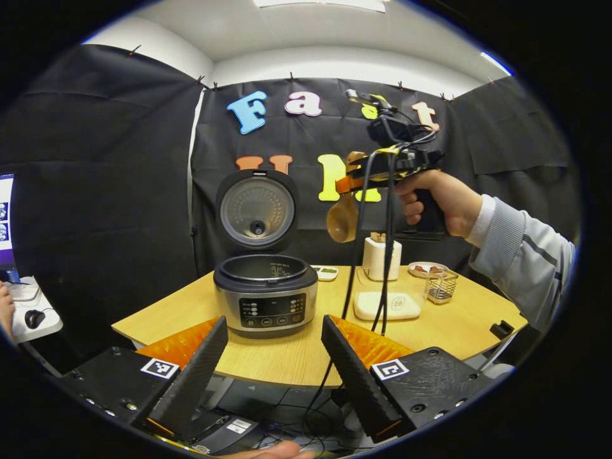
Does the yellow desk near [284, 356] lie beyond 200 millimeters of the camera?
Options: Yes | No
Yes
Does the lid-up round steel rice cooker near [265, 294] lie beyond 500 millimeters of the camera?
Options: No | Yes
No
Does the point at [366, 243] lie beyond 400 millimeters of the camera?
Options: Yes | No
Yes
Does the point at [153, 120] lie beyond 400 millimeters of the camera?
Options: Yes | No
Yes
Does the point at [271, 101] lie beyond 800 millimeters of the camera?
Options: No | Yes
Yes
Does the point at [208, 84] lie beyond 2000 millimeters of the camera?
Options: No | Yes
No
